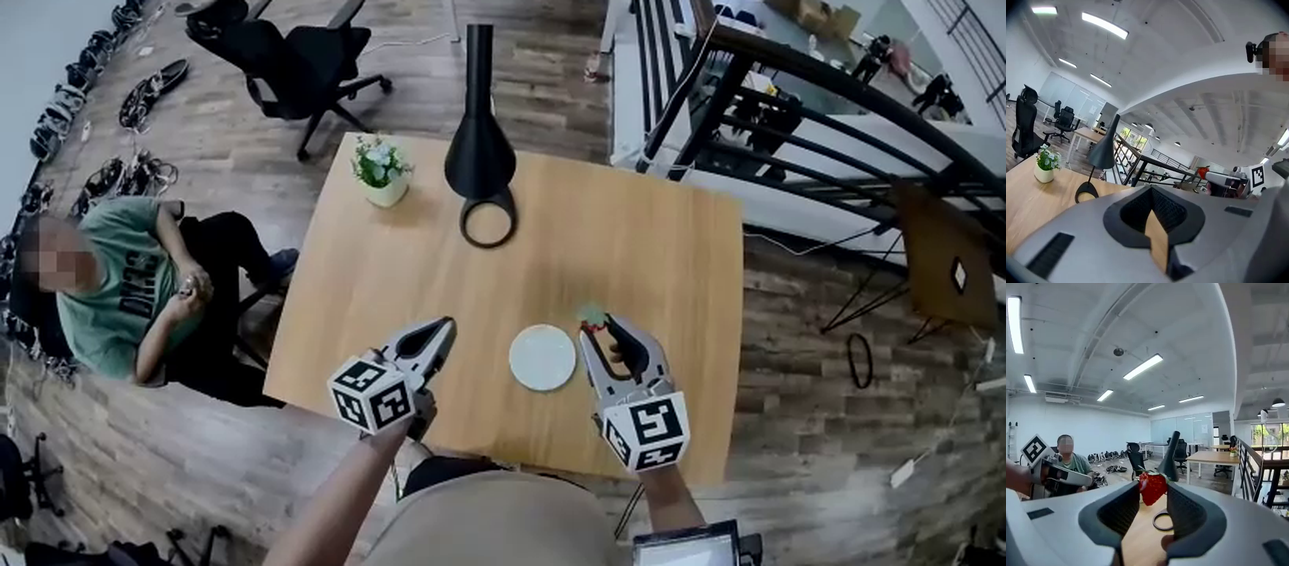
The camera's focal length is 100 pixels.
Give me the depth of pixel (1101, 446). 5.06 metres
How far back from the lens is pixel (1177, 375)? 3.95 metres
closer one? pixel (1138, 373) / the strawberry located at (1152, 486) The strawberry located at (1152, 486)
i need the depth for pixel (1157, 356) 1.84 metres
